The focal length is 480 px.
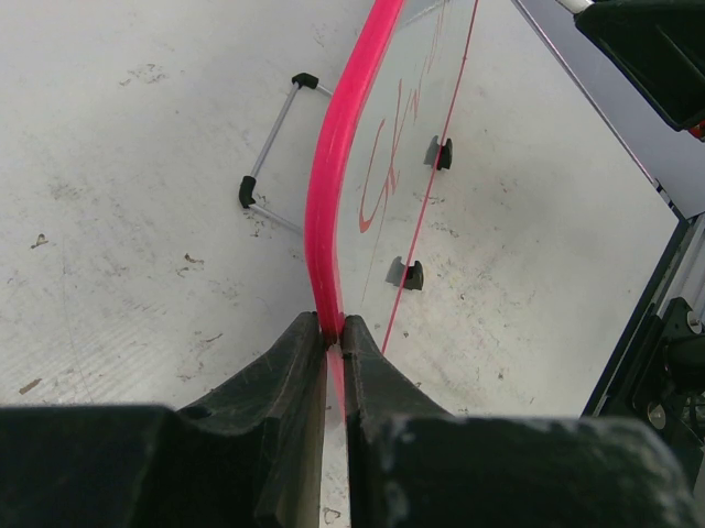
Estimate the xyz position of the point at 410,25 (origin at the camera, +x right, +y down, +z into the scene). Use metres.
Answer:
(0.062, -0.256, 0.513)

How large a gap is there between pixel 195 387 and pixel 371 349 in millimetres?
248

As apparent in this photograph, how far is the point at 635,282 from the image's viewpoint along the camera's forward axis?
59.2 centimetres

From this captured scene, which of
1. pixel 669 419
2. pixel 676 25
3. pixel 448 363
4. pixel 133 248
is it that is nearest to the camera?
pixel 676 25

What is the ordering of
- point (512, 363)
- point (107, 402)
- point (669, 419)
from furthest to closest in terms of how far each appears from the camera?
point (669, 419) > point (512, 363) > point (107, 402)

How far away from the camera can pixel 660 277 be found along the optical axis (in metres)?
0.618

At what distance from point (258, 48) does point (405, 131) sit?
15.8cm

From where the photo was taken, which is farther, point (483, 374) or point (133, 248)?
point (483, 374)

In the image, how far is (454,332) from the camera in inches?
17.24

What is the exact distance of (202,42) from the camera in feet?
1.327

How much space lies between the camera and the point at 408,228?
44.8cm

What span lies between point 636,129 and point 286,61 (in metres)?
0.563

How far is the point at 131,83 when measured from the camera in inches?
14.36

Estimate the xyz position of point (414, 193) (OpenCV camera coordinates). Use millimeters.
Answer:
(60, -69, 464)

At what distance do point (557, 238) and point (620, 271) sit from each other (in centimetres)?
10.9

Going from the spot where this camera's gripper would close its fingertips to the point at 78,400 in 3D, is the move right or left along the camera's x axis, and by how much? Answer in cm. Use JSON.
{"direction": "left", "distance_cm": 16.3}

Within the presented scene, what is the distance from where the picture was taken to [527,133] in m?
0.577

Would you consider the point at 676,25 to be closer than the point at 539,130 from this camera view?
Yes

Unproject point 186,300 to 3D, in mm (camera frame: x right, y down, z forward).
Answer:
(-118, 26, 336)

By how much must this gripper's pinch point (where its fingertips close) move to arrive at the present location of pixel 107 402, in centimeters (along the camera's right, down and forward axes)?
(-14.9, 6.9, 14.8)

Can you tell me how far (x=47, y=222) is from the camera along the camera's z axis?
0.310 metres

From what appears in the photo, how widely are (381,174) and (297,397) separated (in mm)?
379

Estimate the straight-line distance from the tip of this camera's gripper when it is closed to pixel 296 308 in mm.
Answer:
228

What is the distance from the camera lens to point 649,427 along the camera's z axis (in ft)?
1.628

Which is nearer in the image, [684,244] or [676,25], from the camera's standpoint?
[676,25]

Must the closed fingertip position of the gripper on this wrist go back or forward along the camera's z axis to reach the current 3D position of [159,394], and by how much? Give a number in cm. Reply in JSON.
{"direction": "forward", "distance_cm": 16.2}

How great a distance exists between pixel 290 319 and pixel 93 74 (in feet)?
0.774
